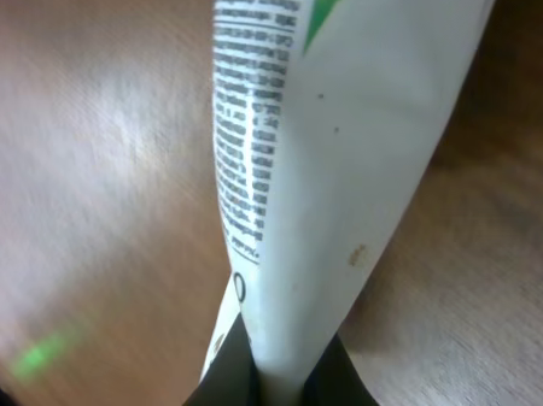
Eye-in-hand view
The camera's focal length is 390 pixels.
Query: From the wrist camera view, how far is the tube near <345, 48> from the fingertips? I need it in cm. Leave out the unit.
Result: 6.8
